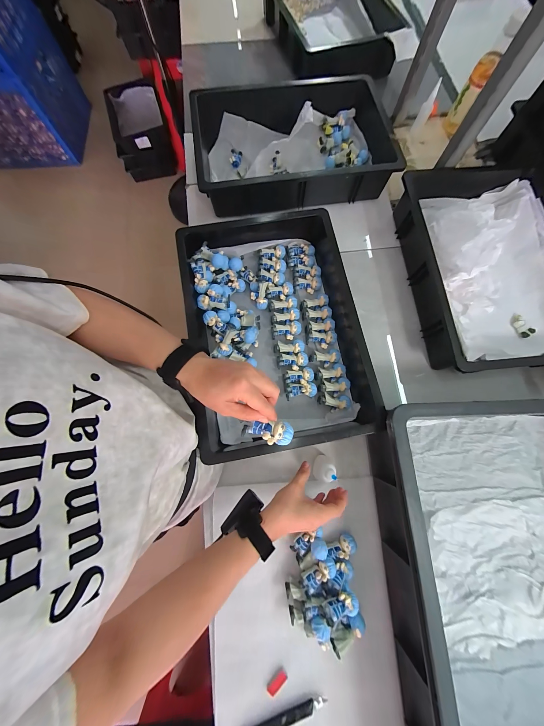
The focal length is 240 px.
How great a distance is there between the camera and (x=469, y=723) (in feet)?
1.195

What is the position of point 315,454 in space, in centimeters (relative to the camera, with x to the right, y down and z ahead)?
(8.4, 17.8, 46.3)

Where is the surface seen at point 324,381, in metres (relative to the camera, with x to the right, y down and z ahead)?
(0.103, 0.037, 0.467)

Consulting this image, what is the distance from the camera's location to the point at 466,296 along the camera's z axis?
0.470 metres

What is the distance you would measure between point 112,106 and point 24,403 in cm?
218.3

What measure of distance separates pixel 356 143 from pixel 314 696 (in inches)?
44.38

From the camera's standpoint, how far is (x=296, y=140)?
625mm

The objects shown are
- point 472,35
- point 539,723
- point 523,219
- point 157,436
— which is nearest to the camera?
point 157,436

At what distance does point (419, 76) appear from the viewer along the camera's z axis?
598 millimetres

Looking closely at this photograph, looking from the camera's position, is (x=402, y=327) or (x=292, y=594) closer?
(x=292, y=594)

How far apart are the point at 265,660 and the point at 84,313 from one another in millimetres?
586

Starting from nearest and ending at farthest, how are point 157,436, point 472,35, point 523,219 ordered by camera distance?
point 157,436 → point 523,219 → point 472,35

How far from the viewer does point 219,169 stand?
0.612 metres

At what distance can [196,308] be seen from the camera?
468mm

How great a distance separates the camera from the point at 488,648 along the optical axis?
1.274ft

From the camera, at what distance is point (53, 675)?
15.9 cm

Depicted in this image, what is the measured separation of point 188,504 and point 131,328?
0.950ft

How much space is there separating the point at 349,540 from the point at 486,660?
0.273m

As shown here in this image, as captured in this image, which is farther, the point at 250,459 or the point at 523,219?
the point at 523,219

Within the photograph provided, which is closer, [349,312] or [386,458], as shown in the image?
[386,458]

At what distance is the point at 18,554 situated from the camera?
0.148 meters

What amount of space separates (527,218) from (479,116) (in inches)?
10.02

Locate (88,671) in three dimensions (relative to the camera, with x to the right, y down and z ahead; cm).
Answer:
(-17.4, 29.2, 22.6)
